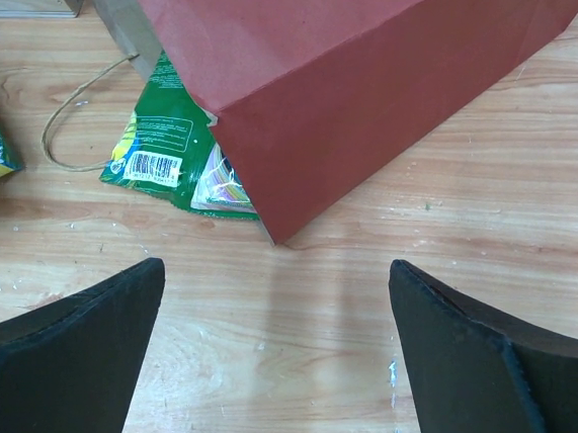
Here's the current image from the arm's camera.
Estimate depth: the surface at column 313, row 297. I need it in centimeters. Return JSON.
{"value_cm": 23.7}
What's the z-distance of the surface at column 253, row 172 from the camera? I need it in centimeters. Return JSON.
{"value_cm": 18.4}
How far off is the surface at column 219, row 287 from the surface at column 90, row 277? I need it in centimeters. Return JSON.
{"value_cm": 8.4}
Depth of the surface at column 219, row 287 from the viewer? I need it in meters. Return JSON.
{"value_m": 0.243}
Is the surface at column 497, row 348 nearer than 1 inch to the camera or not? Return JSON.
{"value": false}
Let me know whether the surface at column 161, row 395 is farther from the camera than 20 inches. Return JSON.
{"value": false}
